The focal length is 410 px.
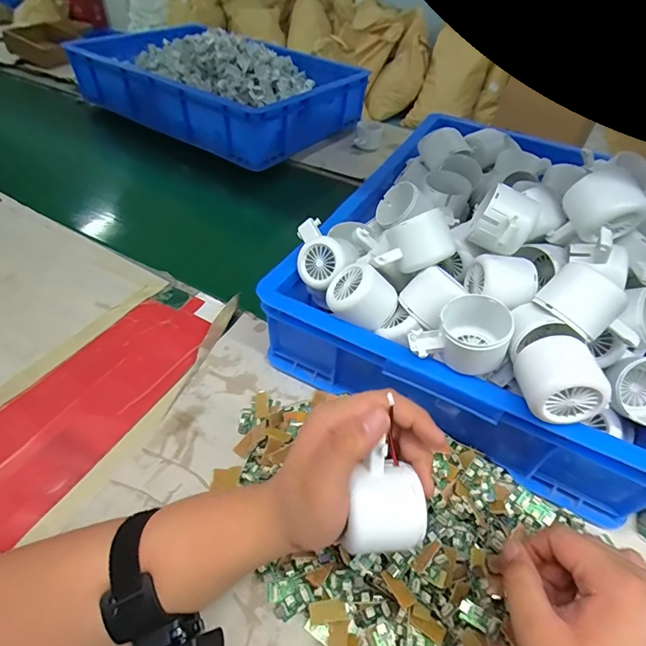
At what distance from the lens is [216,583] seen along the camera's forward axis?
0.910 ft

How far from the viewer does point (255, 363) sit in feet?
1.661

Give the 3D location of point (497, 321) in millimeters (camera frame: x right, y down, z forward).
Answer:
(154, -2, 364)

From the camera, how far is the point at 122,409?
45.1 cm

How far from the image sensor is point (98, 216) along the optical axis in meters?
1.858

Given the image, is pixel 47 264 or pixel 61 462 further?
pixel 47 264

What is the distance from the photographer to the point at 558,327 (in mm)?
332

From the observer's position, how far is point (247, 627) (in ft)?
1.080

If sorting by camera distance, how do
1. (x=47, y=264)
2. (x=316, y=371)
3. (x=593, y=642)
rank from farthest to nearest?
(x=47, y=264) > (x=316, y=371) > (x=593, y=642)

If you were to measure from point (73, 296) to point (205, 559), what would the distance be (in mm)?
467

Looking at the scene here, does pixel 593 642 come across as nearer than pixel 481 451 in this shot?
Yes

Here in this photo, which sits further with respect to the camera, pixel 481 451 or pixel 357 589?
pixel 481 451

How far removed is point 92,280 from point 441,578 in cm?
58.5

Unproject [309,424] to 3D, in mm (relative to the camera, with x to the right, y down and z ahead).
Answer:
(-9, 70, 284)

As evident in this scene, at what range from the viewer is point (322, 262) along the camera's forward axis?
42.9 cm

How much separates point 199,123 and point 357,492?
75.0 centimetres

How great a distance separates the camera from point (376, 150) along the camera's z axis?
0.929m

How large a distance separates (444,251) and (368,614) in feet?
1.026

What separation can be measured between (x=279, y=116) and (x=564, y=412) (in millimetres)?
689

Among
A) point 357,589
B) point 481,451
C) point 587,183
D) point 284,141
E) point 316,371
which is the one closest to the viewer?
point 357,589

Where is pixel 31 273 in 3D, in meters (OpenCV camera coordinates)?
(-0.415, -0.071, 0.587)

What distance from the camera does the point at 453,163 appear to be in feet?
1.847

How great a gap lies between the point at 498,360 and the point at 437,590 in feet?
0.638
